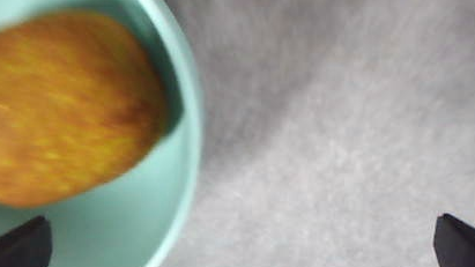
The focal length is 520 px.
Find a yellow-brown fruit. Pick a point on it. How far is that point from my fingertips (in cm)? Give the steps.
Where the fingertips would meet: at (246, 232), depth ≈ 12.3 cm
Yellow-brown fruit: at (43, 106), depth ≈ 14.5 cm
Forward = object depth − fingertip depth = 14.5 − 12.3 = 2.2 cm
Right of the fingertips ≈ -5.6 cm
Down from the fingertips ≈ -3.0 cm
Straight-line distance = √(forward² + right² + down²) = √(2.2² + (-5.6)² + (-3.0)²) = 6.7 cm
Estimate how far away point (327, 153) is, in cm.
17.7
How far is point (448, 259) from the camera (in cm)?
11.5
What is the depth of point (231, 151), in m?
0.183
